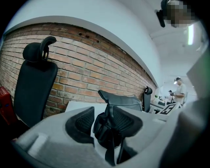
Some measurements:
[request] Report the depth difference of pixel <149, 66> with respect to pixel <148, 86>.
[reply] -43.3 cm
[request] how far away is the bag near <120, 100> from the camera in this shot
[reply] 16.1 cm
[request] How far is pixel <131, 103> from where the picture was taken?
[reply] 21.5 cm
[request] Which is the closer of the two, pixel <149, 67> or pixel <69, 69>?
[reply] pixel <69, 69>
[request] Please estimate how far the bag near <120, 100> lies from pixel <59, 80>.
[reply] 45.7 cm
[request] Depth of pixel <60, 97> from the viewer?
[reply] 33.4 cm
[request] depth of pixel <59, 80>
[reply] 32.2 cm
